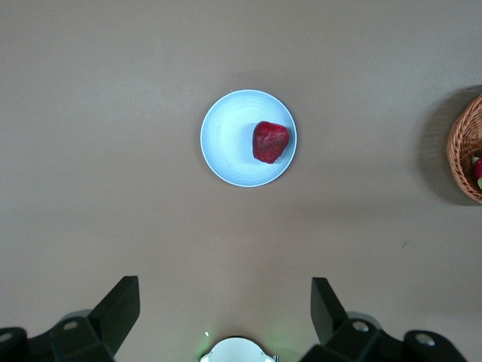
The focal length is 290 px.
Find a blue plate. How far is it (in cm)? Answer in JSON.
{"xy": [231, 120], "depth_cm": 61.9}
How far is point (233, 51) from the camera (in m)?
0.59
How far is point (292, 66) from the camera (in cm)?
59.5
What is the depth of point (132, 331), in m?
0.74
